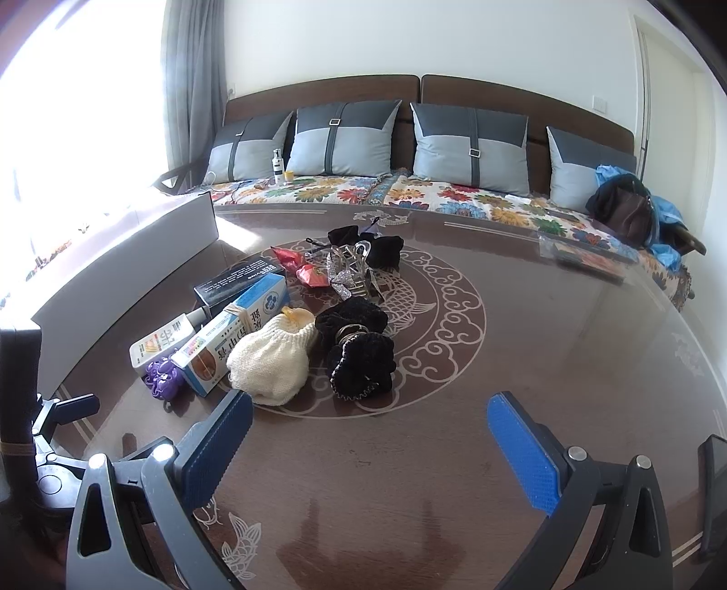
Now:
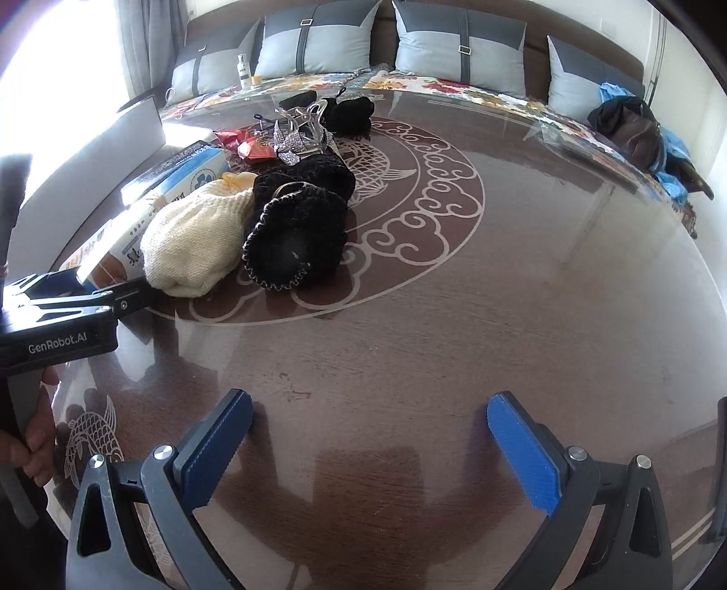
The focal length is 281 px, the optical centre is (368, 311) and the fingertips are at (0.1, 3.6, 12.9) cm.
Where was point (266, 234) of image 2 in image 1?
[347, 365]
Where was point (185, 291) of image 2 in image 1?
[267, 401]
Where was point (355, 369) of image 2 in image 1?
[399, 448]
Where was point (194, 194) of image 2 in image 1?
[270, 325]
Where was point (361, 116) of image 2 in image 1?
[393, 253]
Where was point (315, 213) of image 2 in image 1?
[379, 352]
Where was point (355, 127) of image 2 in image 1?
[389, 260]
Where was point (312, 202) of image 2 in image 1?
[377, 345]
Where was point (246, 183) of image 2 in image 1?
[303, 318]
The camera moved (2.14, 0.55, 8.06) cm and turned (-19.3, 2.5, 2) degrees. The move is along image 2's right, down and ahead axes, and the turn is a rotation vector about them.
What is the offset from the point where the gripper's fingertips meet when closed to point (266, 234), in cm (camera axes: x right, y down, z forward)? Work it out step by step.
In image 1: (347, 365)
Lens distortion: too large to triangulate
Depth: about 11.7 cm
Right of the camera: about -4.6 cm
Down from the camera: about -3.5 cm
Offset = (right, down, depth) - fingertips = (-4.6, -3.5, 11.7) - (0.1, 3.6, 12.9) = (-4.7, -7.1, -1.2) cm
Between the fingers? no
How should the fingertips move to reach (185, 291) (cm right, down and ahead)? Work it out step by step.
In image 1: (267, 401)
Lens distortion: too large to triangulate
Depth: about 13.2 cm
Right of the camera: about -10.2 cm
Down from the camera: about -1.1 cm
Offset = (right, down, depth) - fingertips = (-10.2, -1.1, 13.2) - (0.1, 3.6, 12.9) = (-10.3, -4.7, 0.3) cm
Between the fingers? no
